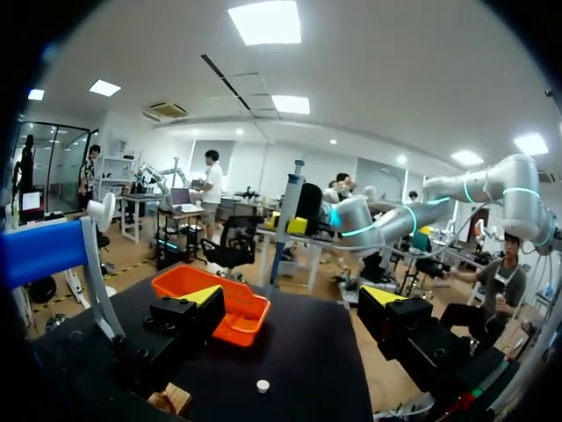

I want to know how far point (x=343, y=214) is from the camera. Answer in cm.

52

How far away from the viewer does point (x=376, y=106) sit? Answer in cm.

220

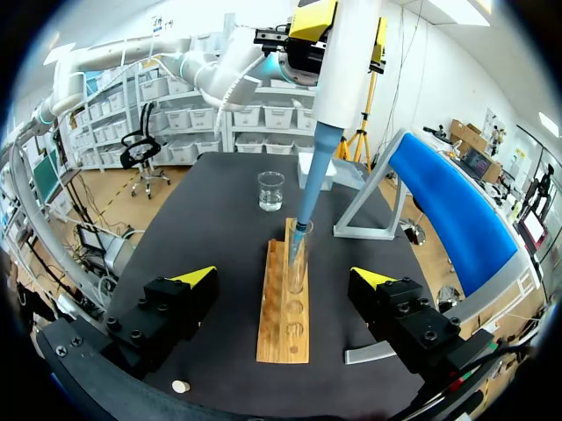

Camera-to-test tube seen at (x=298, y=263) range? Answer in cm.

18

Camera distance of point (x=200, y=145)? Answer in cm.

189

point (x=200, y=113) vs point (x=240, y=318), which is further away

point (x=200, y=113)

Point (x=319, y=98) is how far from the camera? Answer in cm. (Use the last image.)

9

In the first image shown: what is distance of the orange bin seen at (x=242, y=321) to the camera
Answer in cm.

44

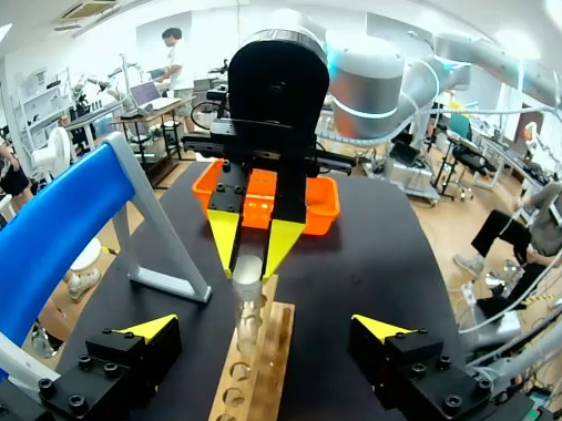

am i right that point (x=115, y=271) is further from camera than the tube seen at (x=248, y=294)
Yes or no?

yes

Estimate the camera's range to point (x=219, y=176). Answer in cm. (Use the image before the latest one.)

59

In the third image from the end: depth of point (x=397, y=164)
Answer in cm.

443

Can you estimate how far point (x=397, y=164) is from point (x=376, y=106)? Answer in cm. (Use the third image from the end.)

284

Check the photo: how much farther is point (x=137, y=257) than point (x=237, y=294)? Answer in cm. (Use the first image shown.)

141

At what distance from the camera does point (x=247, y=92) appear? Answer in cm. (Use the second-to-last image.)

31

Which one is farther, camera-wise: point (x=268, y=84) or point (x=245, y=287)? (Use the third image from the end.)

point (x=268, y=84)

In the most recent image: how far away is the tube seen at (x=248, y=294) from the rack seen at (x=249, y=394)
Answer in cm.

12

